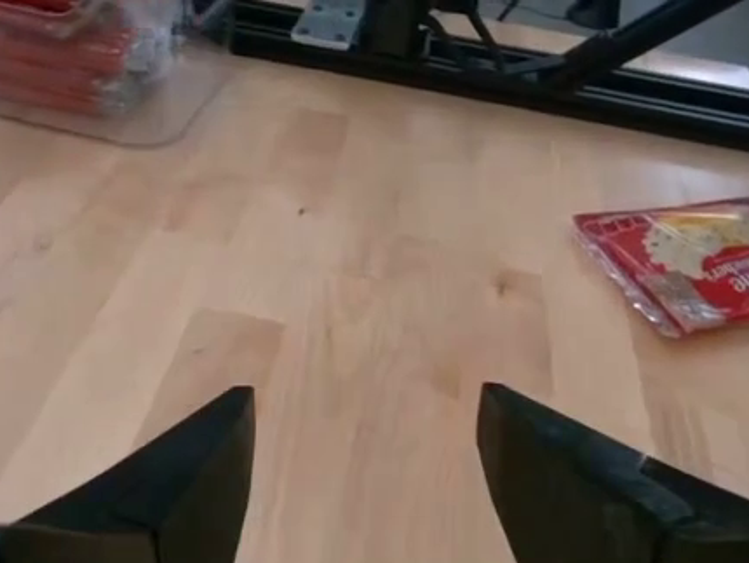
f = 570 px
Operator: Forward distance along the gripper's pointing direction, fingertips to the red popcorn bag at x=723, y=262 in inches? Answer in JSON.
Robot: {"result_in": 9.1}
Operator: In this picture, the red popcorn bag at x=723, y=262 is left of the gripper or right? Answer in JSON.
Robot: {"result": "right"}
